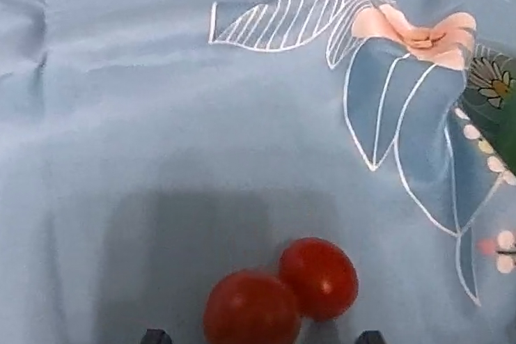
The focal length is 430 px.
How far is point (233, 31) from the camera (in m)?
0.198
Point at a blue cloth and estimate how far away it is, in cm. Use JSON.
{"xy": [81, 81], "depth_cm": 17.5}
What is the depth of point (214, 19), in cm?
19.2
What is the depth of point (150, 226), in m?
0.162
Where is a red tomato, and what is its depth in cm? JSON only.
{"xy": [313, 266], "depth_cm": 14.1}
